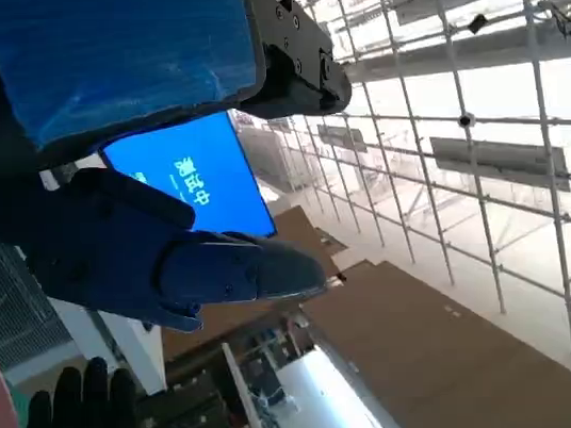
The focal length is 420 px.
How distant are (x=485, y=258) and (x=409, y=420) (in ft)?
5.63

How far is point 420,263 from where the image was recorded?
4083mm

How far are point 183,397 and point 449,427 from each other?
5.445 feet

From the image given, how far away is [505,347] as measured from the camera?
109.28 inches

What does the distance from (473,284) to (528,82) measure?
1.74m

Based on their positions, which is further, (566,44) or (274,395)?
(274,395)

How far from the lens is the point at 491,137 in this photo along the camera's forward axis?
2993 mm

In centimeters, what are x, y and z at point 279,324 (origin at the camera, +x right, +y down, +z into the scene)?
(-5.1, 88.3, 336.0)

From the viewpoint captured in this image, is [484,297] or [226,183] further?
[484,297]

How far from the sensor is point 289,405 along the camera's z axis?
114.24 inches

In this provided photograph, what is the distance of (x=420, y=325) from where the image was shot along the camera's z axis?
10.103 ft

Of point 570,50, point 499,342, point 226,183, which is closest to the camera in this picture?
point 226,183

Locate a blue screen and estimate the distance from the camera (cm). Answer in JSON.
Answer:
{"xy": [193, 180], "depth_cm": 118.2}

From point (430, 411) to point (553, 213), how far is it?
1.51 metres

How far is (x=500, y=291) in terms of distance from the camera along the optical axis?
3335 millimetres

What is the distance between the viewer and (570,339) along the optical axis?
111.87 inches

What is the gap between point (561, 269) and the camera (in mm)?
2932

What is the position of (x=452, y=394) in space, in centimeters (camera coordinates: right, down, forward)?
(98.8, 107.3, 252.5)
